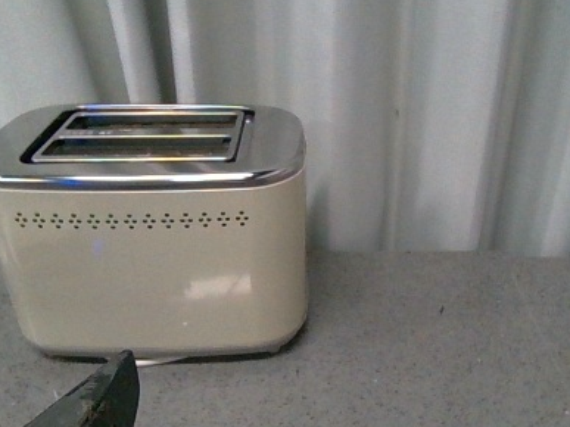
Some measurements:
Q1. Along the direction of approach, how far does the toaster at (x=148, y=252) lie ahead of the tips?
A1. About 11.7 in, forward only.

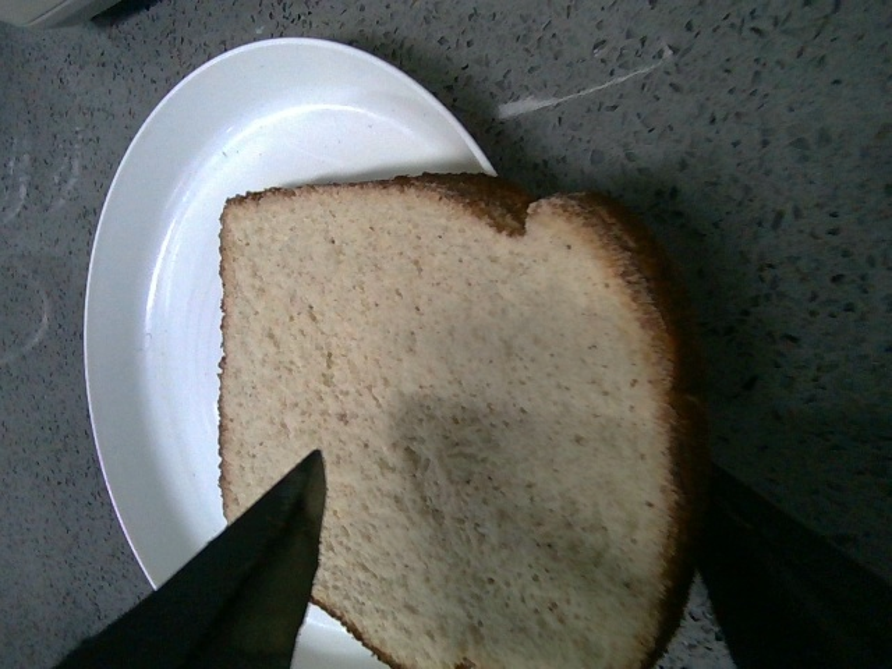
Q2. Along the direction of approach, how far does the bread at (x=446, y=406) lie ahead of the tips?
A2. About 0.4 in, forward only.

